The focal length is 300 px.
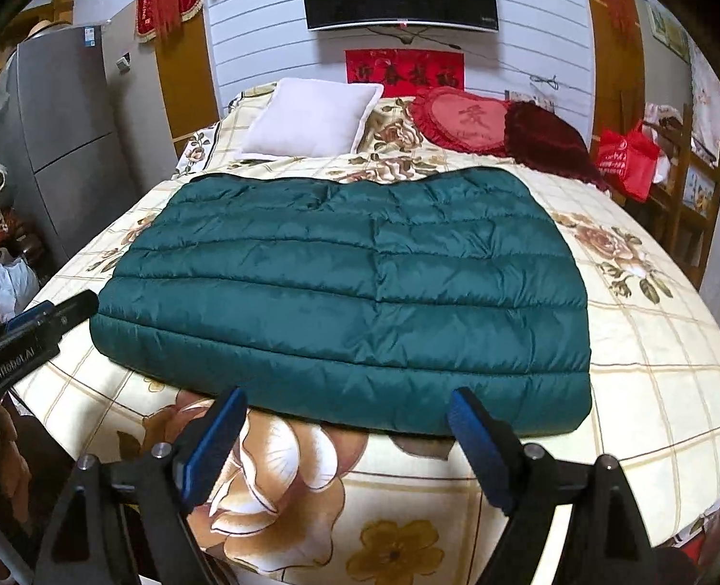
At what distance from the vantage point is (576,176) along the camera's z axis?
79.1cm

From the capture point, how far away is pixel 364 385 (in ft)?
0.517

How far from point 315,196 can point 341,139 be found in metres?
0.666

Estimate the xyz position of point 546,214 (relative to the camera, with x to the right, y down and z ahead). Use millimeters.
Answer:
(179, -77, 234)

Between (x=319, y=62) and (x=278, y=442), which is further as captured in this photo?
(x=319, y=62)

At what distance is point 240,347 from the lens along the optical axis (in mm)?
169

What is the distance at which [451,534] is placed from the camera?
0.124m

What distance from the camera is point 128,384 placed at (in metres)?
0.214

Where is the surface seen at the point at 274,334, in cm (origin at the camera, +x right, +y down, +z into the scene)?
(-5.0, 2.4, 16.5)

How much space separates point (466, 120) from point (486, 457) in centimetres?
116.8

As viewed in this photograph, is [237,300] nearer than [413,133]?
Yes

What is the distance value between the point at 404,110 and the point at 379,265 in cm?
108.0

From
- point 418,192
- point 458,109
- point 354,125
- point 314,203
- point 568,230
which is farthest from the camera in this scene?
point 458,109

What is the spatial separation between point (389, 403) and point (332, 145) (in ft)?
2.737

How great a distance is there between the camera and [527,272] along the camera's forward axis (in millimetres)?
183

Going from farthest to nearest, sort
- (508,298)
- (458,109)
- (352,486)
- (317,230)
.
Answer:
1. (458,109)
2. (317,230)
3. (508,298)
4. (352,486)

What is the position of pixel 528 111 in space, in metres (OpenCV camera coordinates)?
(0.698, -0.752, 0.889)

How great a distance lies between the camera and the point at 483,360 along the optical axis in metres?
0.154

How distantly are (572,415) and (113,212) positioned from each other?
173.8 cm

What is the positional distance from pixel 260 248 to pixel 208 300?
0.174 feet

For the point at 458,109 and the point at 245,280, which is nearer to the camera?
the point at 245,280

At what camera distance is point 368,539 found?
0.127 metres

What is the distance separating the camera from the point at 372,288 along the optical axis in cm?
18.5
